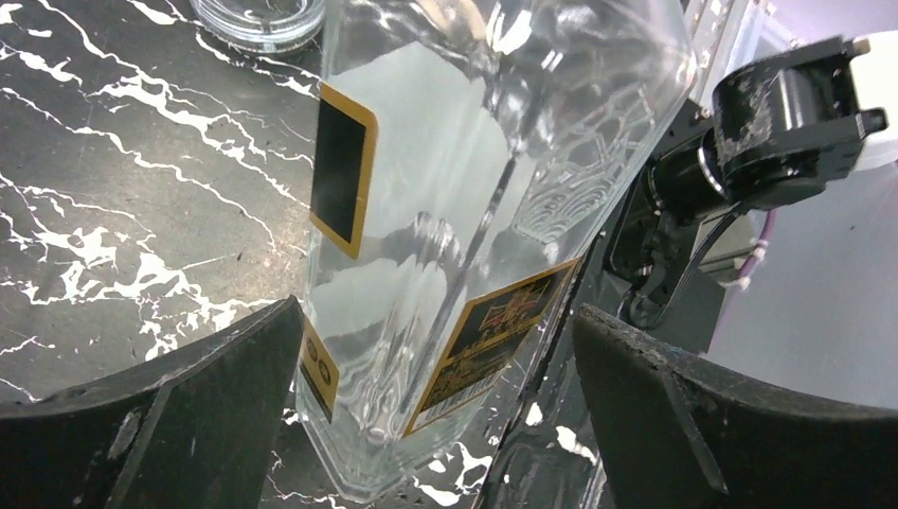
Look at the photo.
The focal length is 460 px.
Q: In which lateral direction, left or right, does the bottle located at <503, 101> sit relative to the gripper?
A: right
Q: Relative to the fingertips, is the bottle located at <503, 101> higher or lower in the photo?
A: higher
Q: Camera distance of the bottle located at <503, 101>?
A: 0.078 metres
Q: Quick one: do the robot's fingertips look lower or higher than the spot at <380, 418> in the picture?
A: higher
